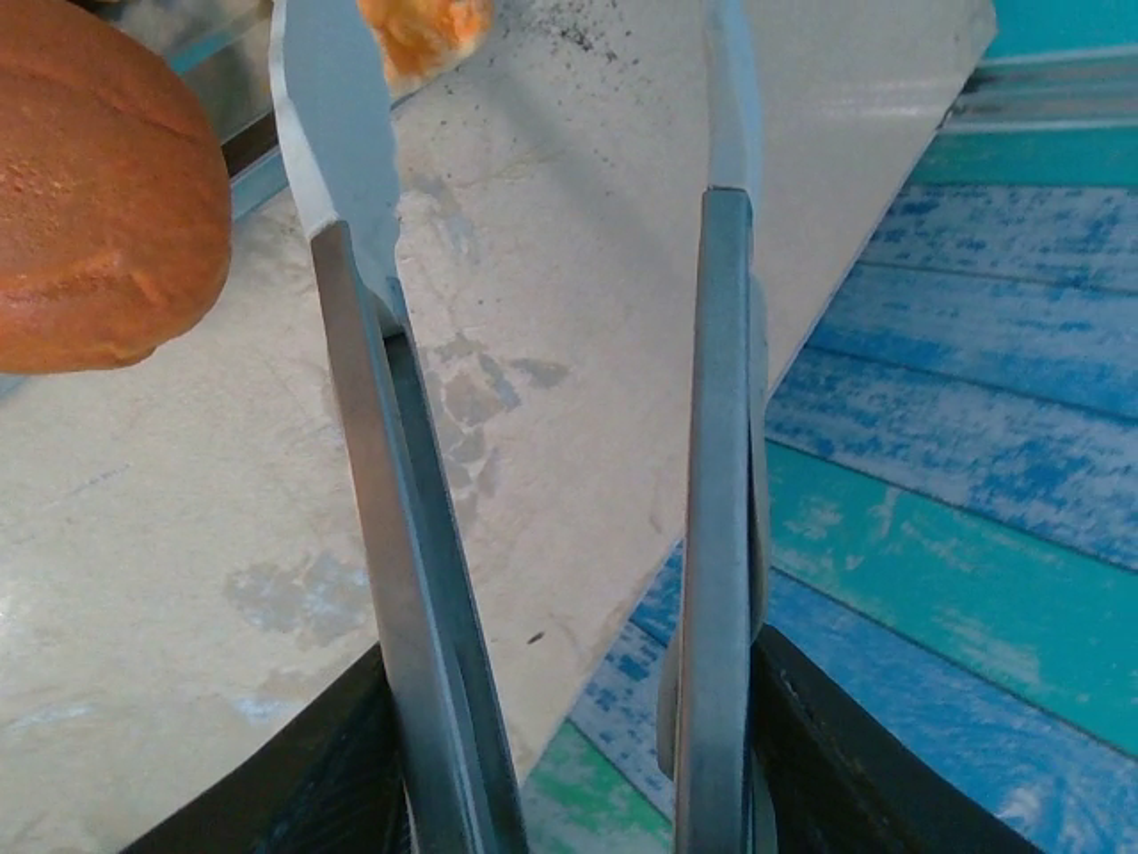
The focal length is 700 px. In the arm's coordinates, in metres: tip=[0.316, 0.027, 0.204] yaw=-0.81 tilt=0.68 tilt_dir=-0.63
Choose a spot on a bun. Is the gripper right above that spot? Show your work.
Bun: at (96, 196)
Where the gripper would land: (228, 358)
Gap right in the image ≈ -0.033 m
Gap up in the image ≈ 0.057 m
Image right, in the arm's axes = (cos(yaw), sin(yaw)) = (cos(-0.81), sin(-0.81)) = (0.689, -0.724)
Image up, in the arm's axes = (-sin(yaw), cos(yaw)) = (0.724, 0.689)
Move = gap right × image right + gap up × image up = -0.033 × (0.689, -0.724) + 0.057 × (0.724, 0.689) = (0.019, 0.063) m
Goal = tip + move = (0.316, 0.027) + (0.019, 0.063) = (0.335, 0.090) m
Length of the move = √(0.019² + 0.063²) = 0.066 m
Lined up (within 0.02 m)? 0.066 ≥ 0.02, so no
